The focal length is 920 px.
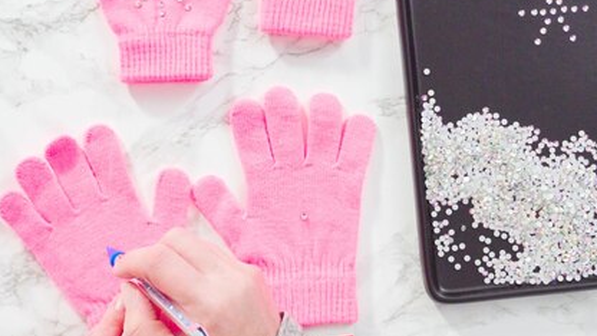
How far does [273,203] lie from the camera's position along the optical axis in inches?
39.0

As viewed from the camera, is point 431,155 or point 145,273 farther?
point 431,155

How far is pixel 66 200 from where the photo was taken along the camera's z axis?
97cm

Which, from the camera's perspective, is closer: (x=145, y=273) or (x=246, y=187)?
(x=145, y=273)

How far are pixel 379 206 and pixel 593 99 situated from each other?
26 cm

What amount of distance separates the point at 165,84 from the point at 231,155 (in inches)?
4.1

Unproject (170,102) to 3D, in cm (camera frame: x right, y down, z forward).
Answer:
(-14, -7, 99)

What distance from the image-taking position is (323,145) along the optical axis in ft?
3.28

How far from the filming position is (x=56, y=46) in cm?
98

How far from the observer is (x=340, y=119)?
3.30 ft

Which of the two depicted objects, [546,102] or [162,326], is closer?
[162,326]

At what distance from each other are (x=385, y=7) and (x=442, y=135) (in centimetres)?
15

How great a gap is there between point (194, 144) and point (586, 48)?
0.45 m

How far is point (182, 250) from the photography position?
2.69ft

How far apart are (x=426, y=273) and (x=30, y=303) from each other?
429mm

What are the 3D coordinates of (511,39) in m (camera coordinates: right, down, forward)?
(0.23, -0.14, 1.02)

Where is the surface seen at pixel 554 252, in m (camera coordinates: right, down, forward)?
(0.28, 0.09, 1.02)

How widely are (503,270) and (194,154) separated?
362 mm

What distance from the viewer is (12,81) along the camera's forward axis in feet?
3.20

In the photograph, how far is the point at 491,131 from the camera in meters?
1.01

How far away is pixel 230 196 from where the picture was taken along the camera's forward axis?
38.8 inches
